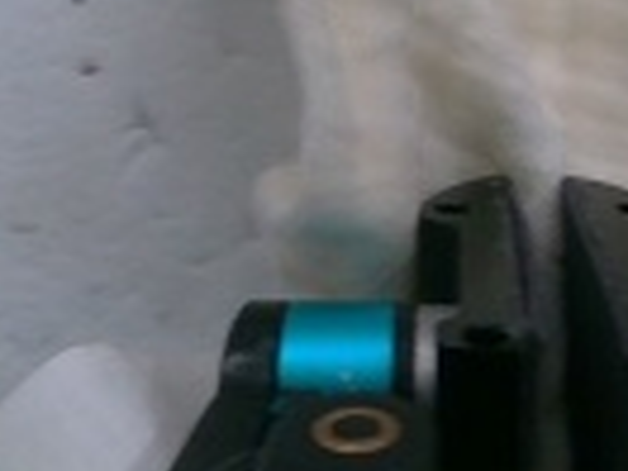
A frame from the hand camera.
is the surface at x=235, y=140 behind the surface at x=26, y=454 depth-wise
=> yep
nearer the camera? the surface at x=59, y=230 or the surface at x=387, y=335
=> the surface at x=387, y=335
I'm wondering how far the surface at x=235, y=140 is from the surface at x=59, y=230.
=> 0.8 inches
